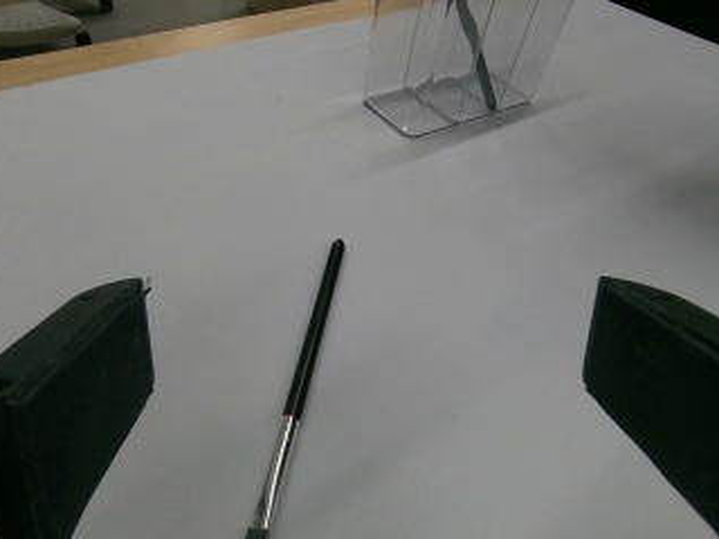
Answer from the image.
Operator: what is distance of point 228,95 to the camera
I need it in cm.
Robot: roughly 34.9cm
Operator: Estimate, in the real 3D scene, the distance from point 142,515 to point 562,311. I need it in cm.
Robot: roughly 20.4cm
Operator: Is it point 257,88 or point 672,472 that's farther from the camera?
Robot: point 257,88
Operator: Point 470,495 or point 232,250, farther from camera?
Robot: point 232,250
